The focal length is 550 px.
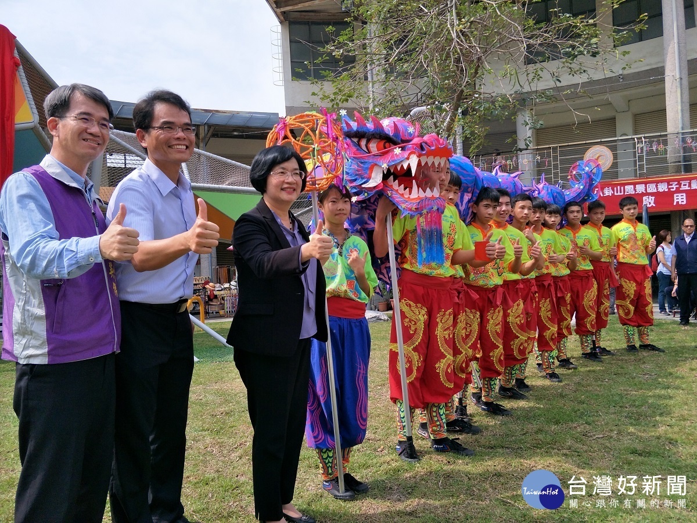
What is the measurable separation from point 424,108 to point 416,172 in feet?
6.24

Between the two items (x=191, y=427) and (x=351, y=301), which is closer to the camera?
(x=351, y=301)

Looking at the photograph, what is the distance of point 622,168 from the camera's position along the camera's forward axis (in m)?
14.7

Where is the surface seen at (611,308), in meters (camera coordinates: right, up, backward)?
(5.92, -1.07, -12.35)

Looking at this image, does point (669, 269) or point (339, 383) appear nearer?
point (339, 383)

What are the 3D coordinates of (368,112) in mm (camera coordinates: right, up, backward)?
(276, 2056, -7570)

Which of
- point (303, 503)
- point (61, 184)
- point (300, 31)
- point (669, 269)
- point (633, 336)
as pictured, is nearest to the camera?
point (61, 184)

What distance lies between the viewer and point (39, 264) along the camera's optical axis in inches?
66.6

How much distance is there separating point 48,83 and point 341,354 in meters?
4.69

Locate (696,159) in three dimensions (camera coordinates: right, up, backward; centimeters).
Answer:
(833, 244, -1314)

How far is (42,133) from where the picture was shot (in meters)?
4.96

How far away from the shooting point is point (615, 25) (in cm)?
1537

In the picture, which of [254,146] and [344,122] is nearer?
[344,122]

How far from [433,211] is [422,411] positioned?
149 centimetres

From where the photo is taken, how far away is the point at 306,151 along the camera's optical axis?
3.13 m

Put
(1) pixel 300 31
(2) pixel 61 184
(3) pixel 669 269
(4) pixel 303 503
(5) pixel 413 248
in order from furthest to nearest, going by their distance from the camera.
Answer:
(1) pixel 300 31 → (3) pixel 669 269 → (5) pixel 413 248 → (4) pixel 303 503 → (2) pixel 61 184

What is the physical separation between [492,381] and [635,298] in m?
3.38

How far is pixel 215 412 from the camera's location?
4.83 metres

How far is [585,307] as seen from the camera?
674cm

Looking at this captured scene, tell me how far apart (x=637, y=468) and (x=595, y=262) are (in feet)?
14.1

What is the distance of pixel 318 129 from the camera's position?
10.1ft

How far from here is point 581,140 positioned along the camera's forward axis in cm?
1678

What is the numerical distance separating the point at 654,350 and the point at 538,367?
73.6 inches
